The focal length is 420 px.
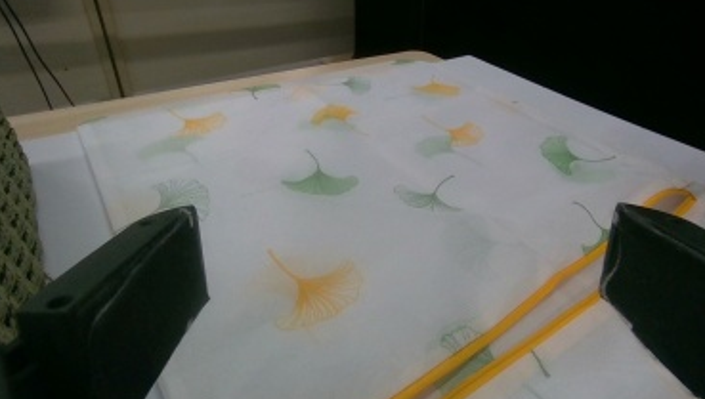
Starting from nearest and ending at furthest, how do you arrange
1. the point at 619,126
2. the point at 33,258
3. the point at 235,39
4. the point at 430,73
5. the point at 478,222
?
the point at 33,258, the point at 478,222, the point at 619,126, the point at 430,73, the point at 235,39

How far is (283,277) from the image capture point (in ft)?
0.775

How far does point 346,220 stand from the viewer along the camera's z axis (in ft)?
0.913

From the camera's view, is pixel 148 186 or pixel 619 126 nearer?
pixel 148 186

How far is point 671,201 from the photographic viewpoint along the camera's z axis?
0.312 m

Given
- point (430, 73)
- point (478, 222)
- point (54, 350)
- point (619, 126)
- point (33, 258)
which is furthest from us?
point (430, 73)

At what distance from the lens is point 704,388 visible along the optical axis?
2.65 inches

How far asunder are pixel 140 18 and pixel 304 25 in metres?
0.620

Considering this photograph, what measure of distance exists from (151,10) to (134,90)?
0.270 metres

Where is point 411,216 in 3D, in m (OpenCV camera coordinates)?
(0.041, 0.012, 0.285)

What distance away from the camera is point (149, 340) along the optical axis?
0.073 metres

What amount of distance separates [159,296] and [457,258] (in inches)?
8.14

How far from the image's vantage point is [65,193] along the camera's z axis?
293 mm

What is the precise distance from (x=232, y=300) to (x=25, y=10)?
1.342m

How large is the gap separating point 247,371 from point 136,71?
1.465m

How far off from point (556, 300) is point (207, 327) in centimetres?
19.1

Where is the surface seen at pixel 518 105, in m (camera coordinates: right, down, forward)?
(0.181, -0.102, 0.446)

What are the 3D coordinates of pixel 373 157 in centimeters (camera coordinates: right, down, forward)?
(1.8, -3.5, 34.4)

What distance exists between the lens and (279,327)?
21.1cm

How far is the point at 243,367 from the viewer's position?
194 mm

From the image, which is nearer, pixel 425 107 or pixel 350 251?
pixel 350 251

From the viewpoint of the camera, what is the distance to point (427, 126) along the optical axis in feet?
1.301

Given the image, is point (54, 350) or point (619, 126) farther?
point (619, 126)
